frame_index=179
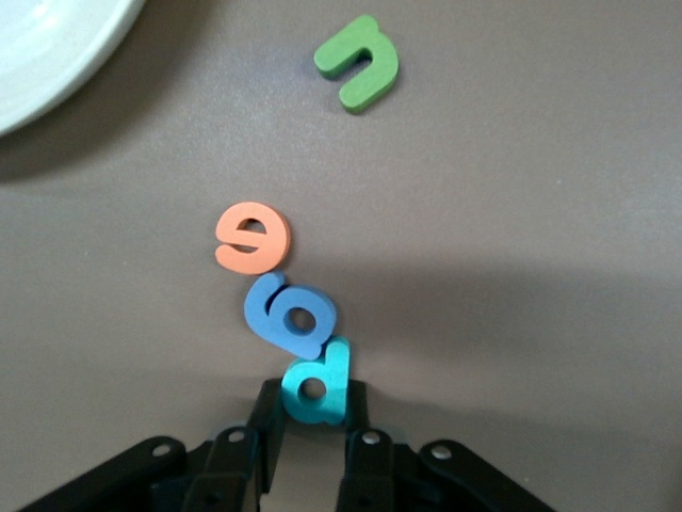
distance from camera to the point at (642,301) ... 6 in.
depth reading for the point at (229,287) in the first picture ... 6 in.
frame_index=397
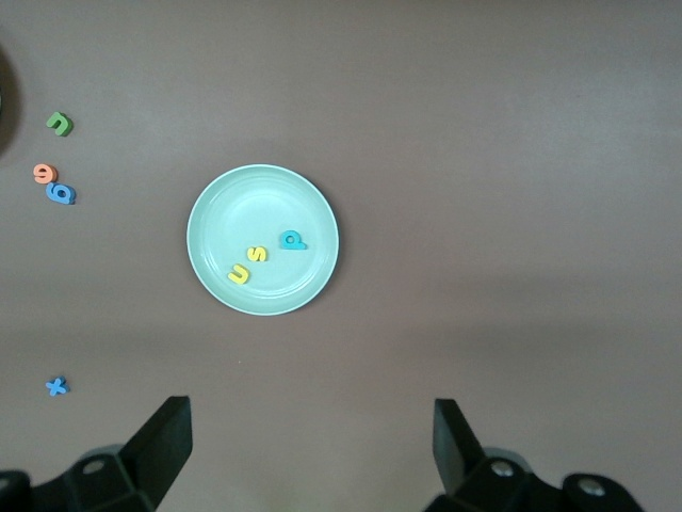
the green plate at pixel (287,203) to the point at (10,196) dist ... 15 in.
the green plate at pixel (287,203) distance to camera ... 22 in.
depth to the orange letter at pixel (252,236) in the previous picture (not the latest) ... 6 in.
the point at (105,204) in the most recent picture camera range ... 22 in.
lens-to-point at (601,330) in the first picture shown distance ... 6 in.
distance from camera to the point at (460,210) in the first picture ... 6 in.
